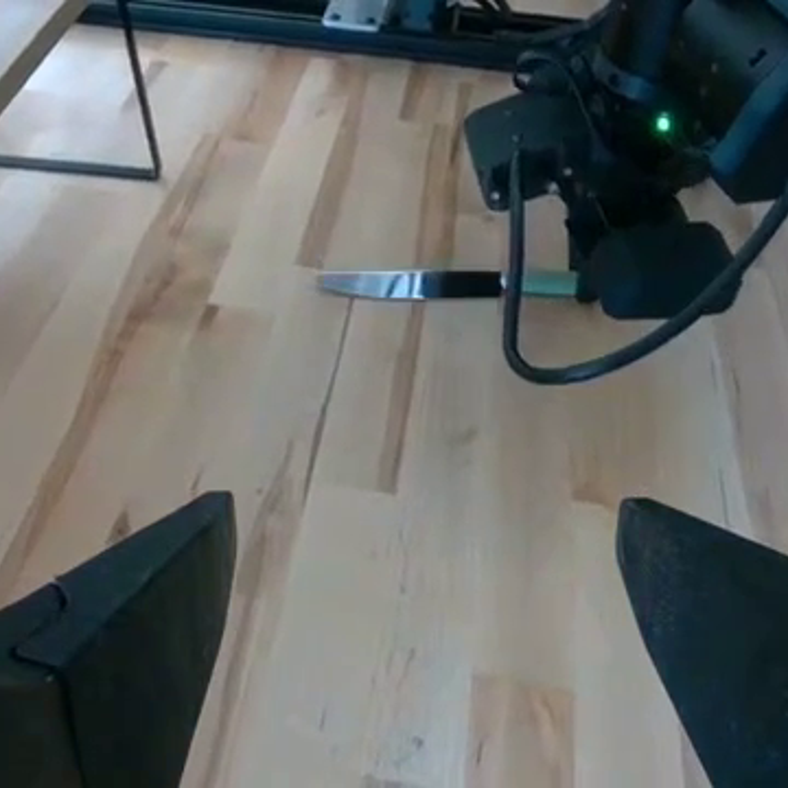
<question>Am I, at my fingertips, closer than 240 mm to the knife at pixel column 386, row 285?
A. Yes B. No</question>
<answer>B. No</answer>
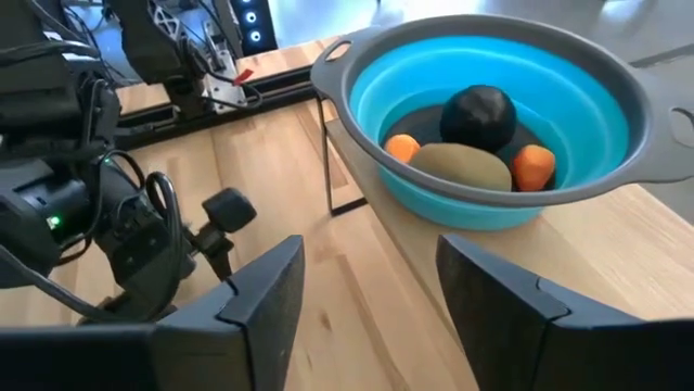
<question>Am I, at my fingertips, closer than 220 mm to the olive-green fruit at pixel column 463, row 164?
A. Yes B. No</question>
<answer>A. Yes</answer>
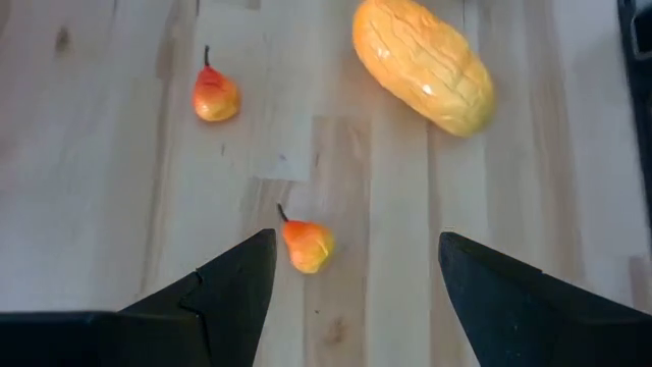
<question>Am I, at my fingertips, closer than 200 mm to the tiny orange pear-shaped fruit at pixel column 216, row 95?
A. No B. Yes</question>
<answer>B. Yes</answer>
